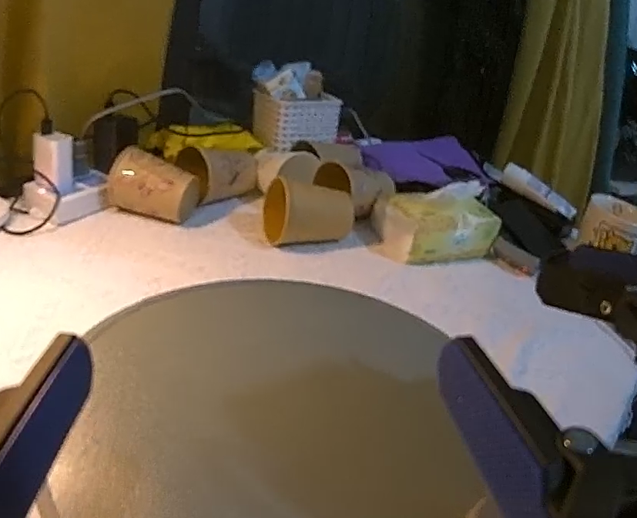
How far is the surface at (x=530, y=81) from me, looking through this camera? Reply in plain English.
Answer:
Approximately 104.8 centimetres.
How far is the surface at (x=527, y=316) from me, looking through this camera? Reply in plain English.
Answer:
Approximately 43.3 centimetres.
How far is the surface at (x=70, y=207) from me, looking through this camera? Reply in plain English.
Answer:
Approximately 44.4 centimetres.
How far is the surface at (x=267, y=119) from me, looking through this camera? Reply in plain English.
Answer:
Approximately 61.8 centimetres.
How far is the surface at (x=23, y=475) from me, looking through this camera? Reply in plain English.
Answer:
Approximately 7.2 centimetres.
How far is the surface at (x=635, y=62) from me, looking through this camera? Reply in plain English.
Answer:
Approximately 146.8 centimetres.
